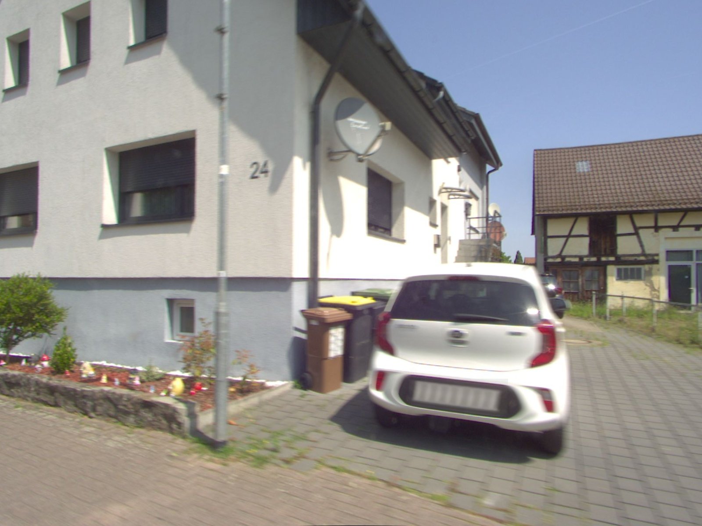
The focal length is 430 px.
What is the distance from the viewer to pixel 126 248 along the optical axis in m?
6.64

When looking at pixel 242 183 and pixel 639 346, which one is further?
pixel 639 346

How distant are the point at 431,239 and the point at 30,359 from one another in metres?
8.27

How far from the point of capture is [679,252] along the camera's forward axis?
20.2 m

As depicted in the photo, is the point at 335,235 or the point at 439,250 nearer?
the point at 335,235

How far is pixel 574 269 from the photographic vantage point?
20.7m

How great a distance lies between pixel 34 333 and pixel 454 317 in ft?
21.8

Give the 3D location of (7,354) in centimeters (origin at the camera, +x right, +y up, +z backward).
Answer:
(-617, -158, -771)

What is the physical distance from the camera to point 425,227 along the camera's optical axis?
405 inches

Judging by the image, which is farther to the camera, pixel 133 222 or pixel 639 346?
pixel 639 346

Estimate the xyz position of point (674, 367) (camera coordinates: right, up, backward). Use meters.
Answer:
(4.89, -1.53, -6.50)

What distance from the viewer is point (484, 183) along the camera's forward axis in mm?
18621

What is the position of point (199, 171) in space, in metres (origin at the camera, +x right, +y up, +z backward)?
(-2.09, 1.22, -5.99)

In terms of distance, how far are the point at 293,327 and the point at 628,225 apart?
20.0 m

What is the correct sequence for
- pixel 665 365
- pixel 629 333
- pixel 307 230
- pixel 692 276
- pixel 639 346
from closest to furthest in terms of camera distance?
pixel 307 230 → pixel 665 365 → pixel 639 346 → pixel 629 333 → pixel 692 276

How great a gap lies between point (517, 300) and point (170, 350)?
4871 mm

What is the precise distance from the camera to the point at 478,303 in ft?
11.3

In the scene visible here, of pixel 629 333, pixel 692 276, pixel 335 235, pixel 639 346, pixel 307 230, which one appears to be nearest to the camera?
pixel 307 230

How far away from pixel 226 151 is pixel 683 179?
23.8 m

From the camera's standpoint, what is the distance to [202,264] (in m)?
5.93

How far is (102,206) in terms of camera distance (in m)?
6.95

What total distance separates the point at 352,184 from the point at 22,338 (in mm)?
5608

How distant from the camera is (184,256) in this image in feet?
20.0
